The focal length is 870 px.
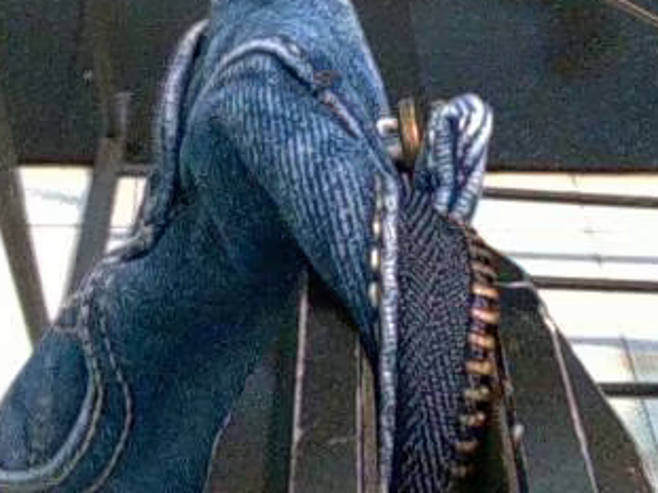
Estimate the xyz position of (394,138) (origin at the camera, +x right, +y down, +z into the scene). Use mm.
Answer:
(7, -12, 96)

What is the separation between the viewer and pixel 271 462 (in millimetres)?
72

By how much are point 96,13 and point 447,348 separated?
2.358 feet

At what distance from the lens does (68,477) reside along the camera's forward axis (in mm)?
136

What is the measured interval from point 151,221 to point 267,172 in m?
0.034

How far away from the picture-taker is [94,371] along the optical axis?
0.126m

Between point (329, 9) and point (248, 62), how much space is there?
0.061 ft

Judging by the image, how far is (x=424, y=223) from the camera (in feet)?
0.279

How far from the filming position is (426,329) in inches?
3.12

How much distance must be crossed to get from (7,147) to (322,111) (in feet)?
1.405

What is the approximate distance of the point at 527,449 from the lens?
7.2 cm

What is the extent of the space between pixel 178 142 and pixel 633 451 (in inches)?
2.73

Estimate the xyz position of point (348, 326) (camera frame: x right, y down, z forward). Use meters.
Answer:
(0.002, 0.007, 0.082)

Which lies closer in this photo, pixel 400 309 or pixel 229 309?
pixel 400 309

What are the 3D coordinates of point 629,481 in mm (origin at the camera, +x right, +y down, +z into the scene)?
(25, 19, 73)

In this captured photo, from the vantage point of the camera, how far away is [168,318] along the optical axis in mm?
119

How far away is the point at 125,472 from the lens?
0.431 feet

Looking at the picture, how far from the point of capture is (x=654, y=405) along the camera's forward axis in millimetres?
898

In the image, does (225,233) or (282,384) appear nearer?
(282,384)

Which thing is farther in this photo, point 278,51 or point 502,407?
point 278,51

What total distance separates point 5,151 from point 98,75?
338 millimetres
